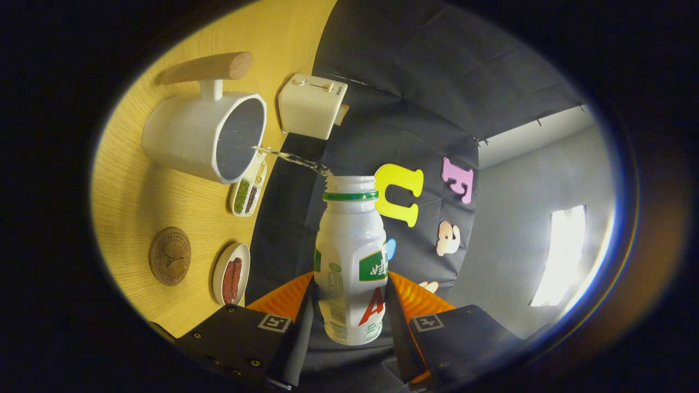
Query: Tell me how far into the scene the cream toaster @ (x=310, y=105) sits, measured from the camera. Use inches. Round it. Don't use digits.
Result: Fourteen inches.
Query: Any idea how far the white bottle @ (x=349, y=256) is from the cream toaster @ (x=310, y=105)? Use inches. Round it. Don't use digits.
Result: Sixteen inches.
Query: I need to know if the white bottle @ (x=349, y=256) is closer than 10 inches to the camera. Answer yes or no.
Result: Yes.
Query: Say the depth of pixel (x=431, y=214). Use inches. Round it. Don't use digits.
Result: Thirty-three inches.
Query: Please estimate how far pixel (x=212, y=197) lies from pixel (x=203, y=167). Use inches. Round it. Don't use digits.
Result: Eight inches.
